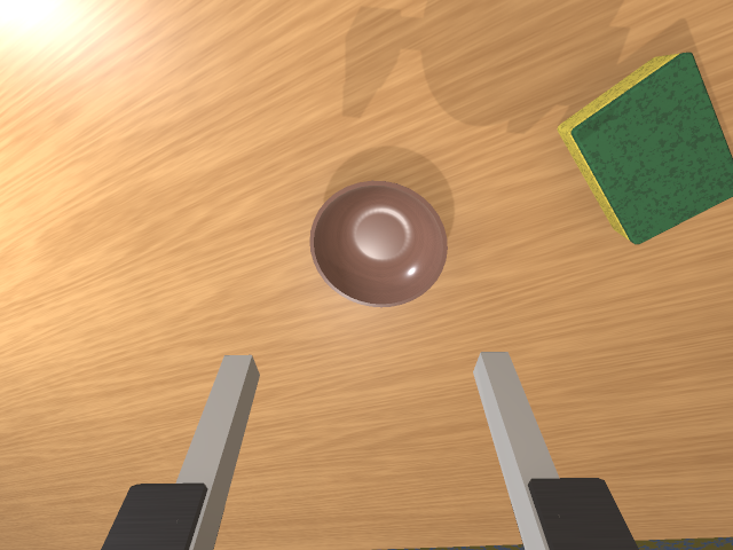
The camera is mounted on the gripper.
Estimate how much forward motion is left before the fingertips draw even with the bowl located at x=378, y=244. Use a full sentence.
The forward offset of the bowl located at x=378, y=244 from the gripper's fingertips along the tool axis is 13.3 centimetres.
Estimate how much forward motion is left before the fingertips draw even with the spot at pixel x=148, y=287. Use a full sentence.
The forward offset of the spot at pixel x=148, y=287 from the gripper's fingertips along the tool axis is 15.6 centimetres.
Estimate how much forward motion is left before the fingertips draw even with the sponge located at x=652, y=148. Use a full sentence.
The forward offset of the sponge located at x=652, y=148 from the gripper's fingertips along the tool axis is 10.4 centimetres.
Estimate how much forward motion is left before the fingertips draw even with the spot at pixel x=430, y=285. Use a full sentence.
The forward offset of the spot at pixel x=430, y=285 from the gripper's fingertips along the tool axis is 9.9 centimetres.
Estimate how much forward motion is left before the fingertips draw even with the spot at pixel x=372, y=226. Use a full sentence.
The forward offset of the spot at pixel x=372, y=226 from the gripper's fingertips along the tool axis is 13.6 centimetres.
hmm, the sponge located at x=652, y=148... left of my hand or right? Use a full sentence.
To line up with the sponge located at x=652, y=148, the gripper must shift right.
